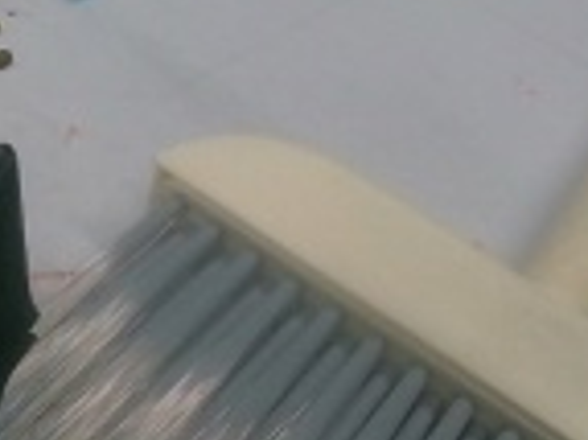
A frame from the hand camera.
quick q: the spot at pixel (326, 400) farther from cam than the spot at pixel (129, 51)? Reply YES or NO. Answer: NO
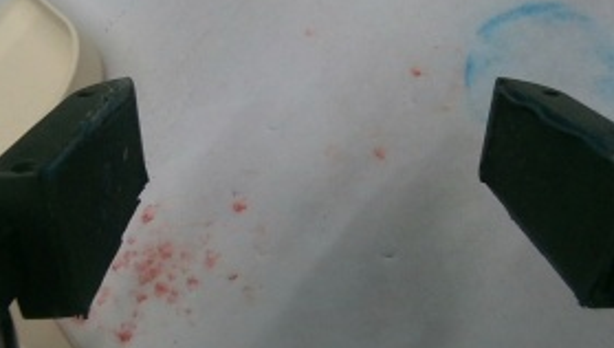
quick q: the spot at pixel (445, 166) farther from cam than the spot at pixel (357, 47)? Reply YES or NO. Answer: NO
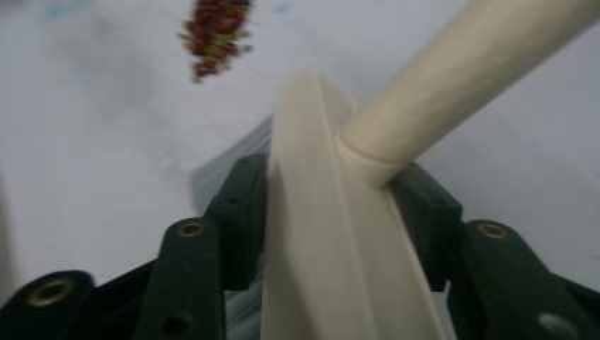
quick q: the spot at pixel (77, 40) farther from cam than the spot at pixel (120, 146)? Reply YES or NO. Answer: YES
